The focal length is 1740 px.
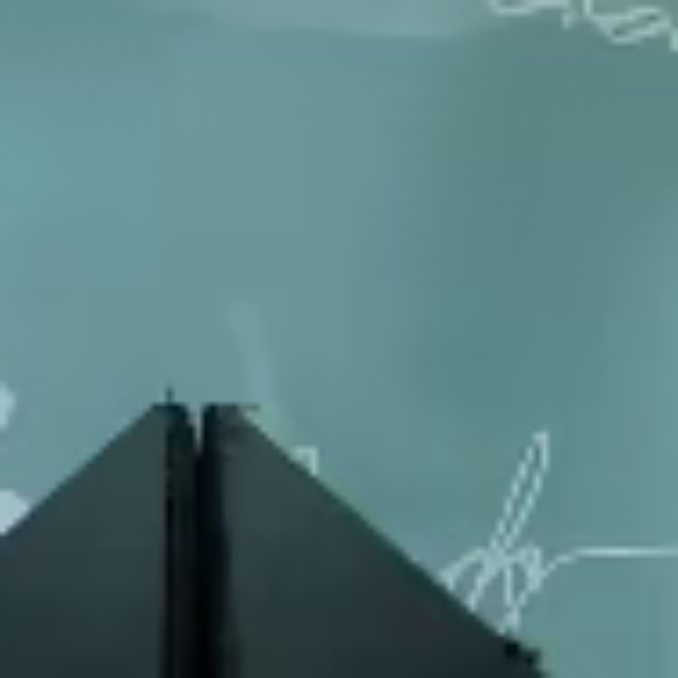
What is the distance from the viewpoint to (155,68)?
0.287 metres

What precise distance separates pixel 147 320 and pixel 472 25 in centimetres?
9.2

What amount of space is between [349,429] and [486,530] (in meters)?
0.045

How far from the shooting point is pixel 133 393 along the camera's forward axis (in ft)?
0.962

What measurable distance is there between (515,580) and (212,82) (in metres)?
0.129

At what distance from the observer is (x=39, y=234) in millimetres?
277

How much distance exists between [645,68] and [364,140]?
80 mm

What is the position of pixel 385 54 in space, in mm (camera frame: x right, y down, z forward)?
(9, -53, 321)

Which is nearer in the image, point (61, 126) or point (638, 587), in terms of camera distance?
point (61, 126)

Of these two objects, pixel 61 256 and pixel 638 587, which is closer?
pixel 61 256

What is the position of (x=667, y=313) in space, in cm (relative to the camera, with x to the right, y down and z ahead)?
(7.1, -0.6, 38.5)

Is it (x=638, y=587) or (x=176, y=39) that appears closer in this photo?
(x=176, y=39)

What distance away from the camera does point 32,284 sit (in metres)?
0.277

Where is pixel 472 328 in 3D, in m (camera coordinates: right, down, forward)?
(0.026, -0.002, 0.346)

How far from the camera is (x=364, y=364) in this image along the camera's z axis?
0.328 meters

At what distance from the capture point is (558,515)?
37.0cm

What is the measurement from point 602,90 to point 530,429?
7.2cm

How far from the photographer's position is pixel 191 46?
291 millimetres

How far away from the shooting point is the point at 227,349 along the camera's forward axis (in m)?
0.306

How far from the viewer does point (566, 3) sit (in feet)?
1.150

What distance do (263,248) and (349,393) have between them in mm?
35
